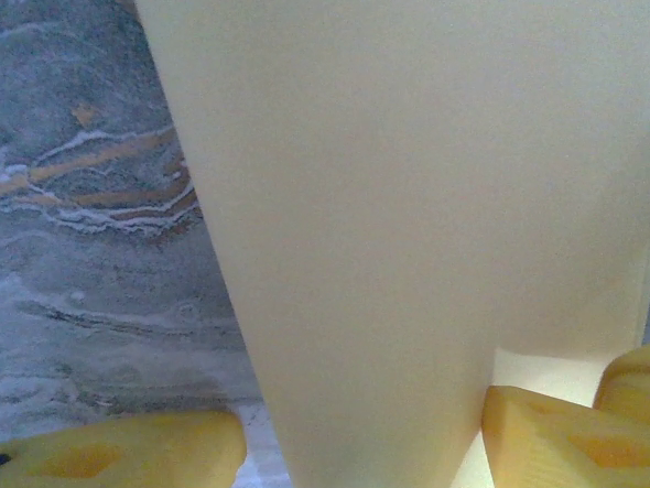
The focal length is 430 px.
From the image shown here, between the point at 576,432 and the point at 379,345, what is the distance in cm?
3.5

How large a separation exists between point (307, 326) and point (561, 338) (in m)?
0.06

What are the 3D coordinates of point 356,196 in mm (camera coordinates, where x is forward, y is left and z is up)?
(67, -5, 7)

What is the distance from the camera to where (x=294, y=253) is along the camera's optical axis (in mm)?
70

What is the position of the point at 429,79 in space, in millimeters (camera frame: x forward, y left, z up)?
(62, -15, 24)

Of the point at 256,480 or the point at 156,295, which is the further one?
the point at 256,480

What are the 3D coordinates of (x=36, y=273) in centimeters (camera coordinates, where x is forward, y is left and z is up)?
(6.8, 4.4, -0.5)

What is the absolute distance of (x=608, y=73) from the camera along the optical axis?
0.07 metres

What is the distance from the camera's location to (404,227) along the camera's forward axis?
0.07 metres

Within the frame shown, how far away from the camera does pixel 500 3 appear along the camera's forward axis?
0.199 feet

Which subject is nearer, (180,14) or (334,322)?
(180,14)

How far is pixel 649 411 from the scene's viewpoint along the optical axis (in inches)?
2.80

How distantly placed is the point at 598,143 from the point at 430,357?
0.160ft

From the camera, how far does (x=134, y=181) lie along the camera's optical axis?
0.211ft

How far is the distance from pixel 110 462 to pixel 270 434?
31mm

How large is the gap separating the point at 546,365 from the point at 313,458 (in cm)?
5.6

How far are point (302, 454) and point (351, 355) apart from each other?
1.18 inches

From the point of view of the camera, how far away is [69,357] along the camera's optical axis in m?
0.07

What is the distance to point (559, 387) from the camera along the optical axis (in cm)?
9.8

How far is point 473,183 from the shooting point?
0.07m

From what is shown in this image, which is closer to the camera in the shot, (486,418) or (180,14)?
(180,14)
